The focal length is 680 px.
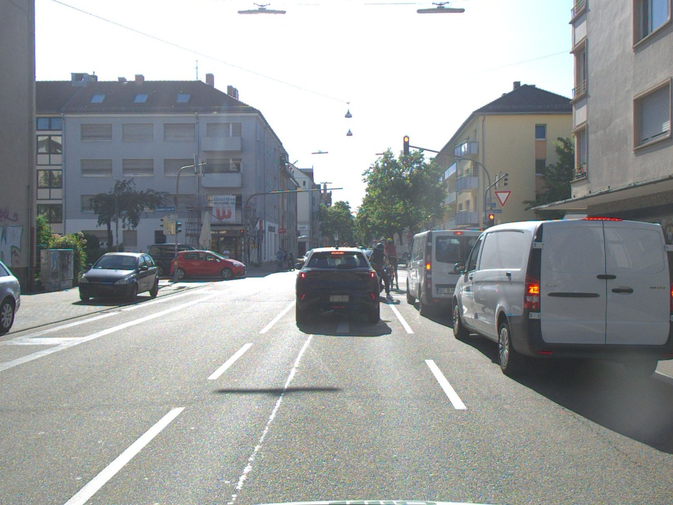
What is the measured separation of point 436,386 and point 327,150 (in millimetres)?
49638

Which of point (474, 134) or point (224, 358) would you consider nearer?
point (224, 358)

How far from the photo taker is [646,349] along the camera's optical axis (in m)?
7.56

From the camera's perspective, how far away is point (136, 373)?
866 centimetres

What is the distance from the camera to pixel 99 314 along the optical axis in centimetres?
1713

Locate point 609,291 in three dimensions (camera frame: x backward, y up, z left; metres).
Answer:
(-7.65, -0.42, -3.09)

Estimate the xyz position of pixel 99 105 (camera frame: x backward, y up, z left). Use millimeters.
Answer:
(-57535, 11816, 19959)

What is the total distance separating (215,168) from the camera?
56.7m

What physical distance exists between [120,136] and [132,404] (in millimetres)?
53215

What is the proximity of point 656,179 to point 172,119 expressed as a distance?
4709cm

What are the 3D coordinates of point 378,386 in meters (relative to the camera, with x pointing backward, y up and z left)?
(-7.60, -1.43, -0.47)

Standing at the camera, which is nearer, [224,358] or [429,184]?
[224,358]

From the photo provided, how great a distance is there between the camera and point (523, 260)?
26.9 feet

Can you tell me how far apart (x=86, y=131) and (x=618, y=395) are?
56.3 metres

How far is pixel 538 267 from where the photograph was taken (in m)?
7.77

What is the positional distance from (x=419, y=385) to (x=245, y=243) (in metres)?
46.8

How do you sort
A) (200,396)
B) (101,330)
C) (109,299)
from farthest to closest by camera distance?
(109,299) → (101,330) → (200,396)

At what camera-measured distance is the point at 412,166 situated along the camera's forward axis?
65.0 meters

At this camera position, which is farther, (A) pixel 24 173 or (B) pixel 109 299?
(A) pixel 24 173

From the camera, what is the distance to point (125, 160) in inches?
2239

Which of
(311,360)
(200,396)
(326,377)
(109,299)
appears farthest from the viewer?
(109,299)

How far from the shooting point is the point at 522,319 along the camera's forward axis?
26.1 ft

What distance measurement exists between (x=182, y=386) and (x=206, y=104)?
5232cm
